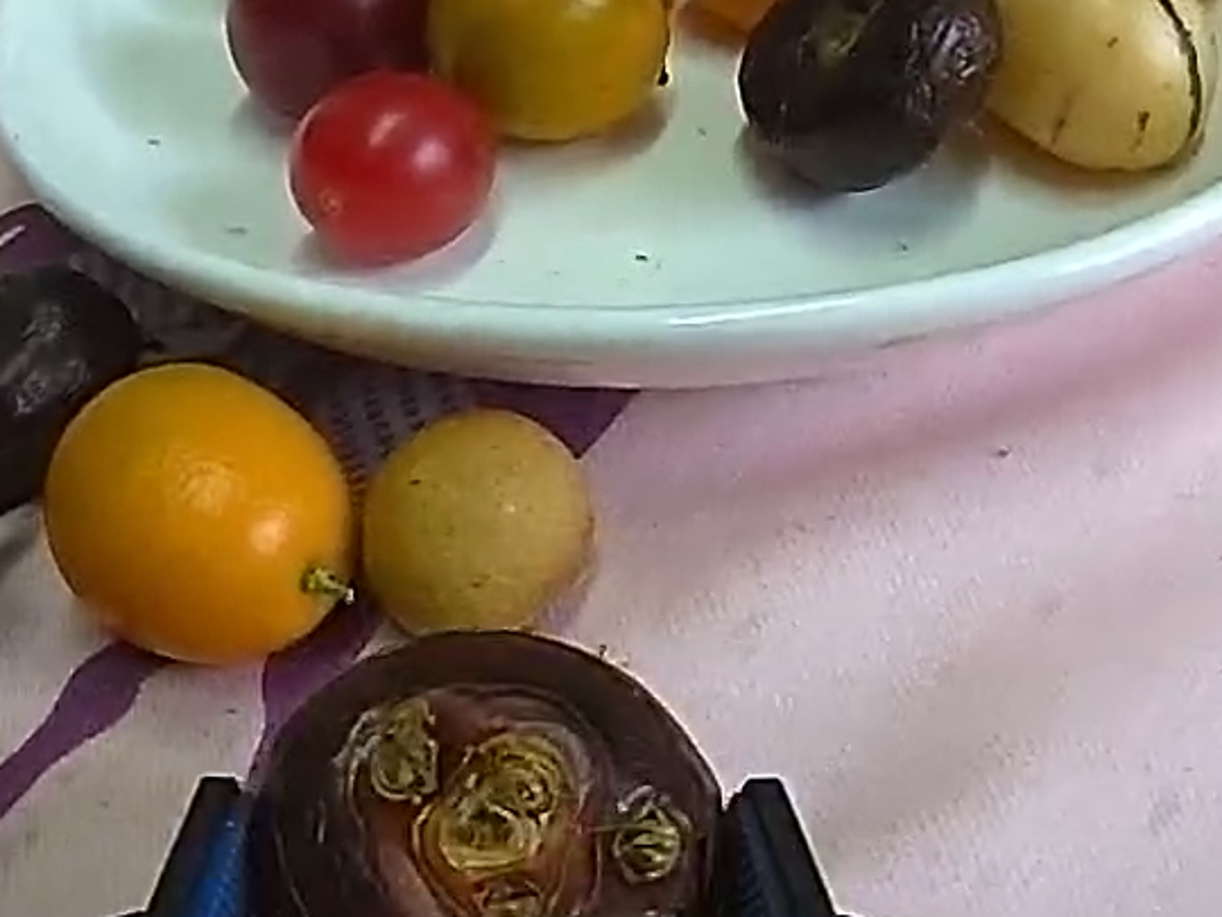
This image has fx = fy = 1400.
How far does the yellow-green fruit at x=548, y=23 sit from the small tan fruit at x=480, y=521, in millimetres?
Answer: 86 millimetres.
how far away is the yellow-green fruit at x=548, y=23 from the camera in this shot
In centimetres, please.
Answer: 20.4 centimetres.
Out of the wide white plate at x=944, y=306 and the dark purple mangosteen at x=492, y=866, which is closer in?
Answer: The dark purple mangosteen.
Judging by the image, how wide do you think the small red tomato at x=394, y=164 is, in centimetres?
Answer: 3.0 centimetres.
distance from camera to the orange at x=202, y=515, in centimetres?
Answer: 15.8 centimetres.
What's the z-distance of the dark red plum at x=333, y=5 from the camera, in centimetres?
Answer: 21.9 centimetres.
